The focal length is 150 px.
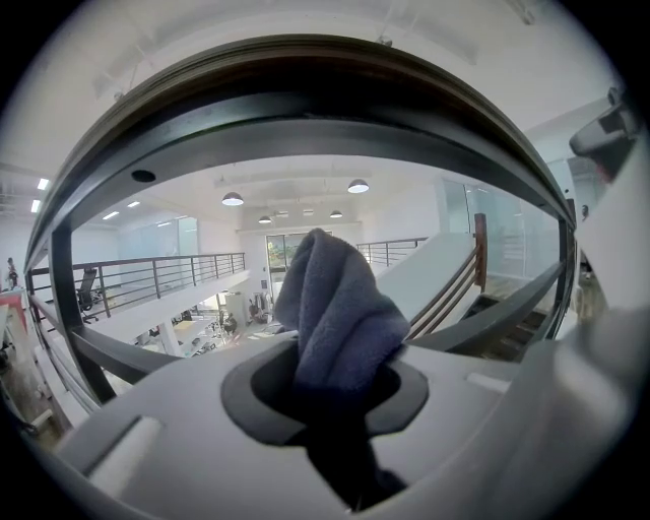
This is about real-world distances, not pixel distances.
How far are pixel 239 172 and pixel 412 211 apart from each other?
4.842 metres

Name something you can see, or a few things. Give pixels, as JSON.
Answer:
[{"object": "cloth", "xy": [335, 306]}, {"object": "handrail", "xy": [306, 86]}]

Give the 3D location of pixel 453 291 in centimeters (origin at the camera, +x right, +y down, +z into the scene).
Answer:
(172.0, 42.6, 164.9)

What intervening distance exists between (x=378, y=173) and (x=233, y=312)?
8231 millimetres

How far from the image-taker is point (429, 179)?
2571 millimetres

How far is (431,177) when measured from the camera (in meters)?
2.492

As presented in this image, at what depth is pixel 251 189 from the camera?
190.97 inches

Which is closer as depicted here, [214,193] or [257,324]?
[214,193]

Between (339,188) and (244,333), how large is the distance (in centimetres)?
718.8

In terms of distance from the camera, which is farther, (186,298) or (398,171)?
(398,171)

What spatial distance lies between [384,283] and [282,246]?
5987 millimetres

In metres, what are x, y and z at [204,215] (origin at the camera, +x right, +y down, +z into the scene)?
(-3.481, -1.298, 3.818)

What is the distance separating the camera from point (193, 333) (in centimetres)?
320.4

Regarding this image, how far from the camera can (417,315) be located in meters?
1.604

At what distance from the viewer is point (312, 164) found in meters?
4.014

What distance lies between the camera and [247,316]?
6726 millimetres

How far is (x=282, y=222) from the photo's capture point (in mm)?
6472

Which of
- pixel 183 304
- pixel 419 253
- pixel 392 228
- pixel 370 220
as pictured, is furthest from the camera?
pixel 370 220
